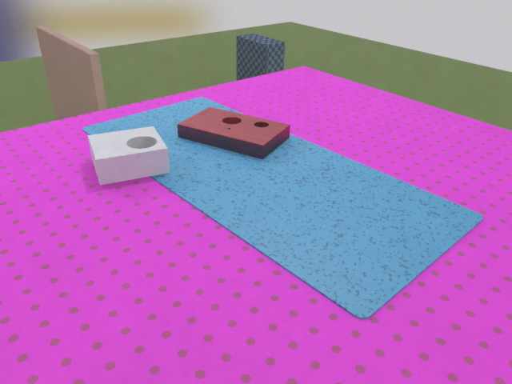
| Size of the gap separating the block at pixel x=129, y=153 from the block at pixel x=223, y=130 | 5cm |
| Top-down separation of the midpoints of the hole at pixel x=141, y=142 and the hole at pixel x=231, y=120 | 15cm |
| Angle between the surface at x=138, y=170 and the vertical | 0° |
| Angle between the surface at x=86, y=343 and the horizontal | 0° |
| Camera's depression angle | 31° |
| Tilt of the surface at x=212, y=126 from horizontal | 0° |
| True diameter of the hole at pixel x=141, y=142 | 4cm |
